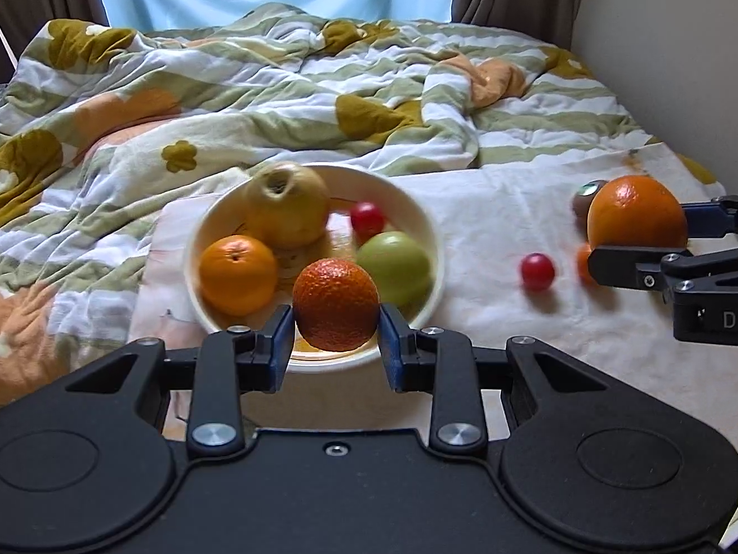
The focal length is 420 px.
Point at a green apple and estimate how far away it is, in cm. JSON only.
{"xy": [393, 259], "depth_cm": 27.3}
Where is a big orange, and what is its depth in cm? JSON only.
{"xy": [635, 211], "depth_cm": 16.3}
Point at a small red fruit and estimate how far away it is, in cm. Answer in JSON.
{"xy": [536, 269], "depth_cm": 30.4}
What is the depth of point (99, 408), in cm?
6.3
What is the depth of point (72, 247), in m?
0.590
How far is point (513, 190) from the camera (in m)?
0.397
